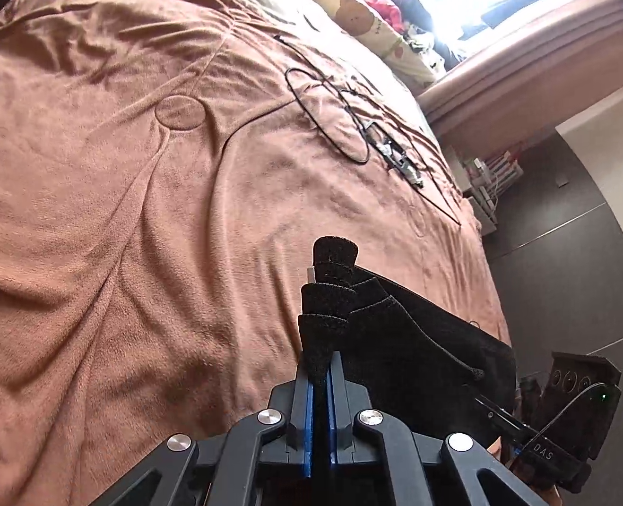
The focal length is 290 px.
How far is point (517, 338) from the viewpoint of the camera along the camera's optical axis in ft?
3.65

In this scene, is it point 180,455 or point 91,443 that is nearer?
point 180,455

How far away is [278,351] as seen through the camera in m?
0.20

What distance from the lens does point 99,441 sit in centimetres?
10.0

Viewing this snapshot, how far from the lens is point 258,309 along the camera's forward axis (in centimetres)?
20.2

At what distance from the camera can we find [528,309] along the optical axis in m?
1.11

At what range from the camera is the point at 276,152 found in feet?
0.99

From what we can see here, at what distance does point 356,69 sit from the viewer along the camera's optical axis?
0.67m

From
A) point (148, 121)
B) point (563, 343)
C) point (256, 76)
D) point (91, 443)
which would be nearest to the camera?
point (91, 443)

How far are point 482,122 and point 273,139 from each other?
139.3 centimetres

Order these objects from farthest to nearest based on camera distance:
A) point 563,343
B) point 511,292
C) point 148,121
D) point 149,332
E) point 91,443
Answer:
1. point 511,292
2. point 563,343
3. point 148,121
4. point 149,332
5. point 91,443

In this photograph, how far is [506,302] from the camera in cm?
122.1

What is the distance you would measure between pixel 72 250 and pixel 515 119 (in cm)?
170.5

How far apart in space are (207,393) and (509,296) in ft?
4.98

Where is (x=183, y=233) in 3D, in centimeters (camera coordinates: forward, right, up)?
(20.1, -9.4, 1.6)

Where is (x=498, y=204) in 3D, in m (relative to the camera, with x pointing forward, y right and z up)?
(1.414, 1.077, 0.307)

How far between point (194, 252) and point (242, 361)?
8.5 cm

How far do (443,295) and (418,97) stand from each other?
1.20 m

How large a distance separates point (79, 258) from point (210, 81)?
248 millimetres

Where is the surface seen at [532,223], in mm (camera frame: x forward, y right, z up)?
(1223, 1174, 193)

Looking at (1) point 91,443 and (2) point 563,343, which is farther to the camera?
(2) point 563,343

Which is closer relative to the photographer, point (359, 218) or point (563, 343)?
point (359, 218)

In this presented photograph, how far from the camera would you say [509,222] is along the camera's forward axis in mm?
1334
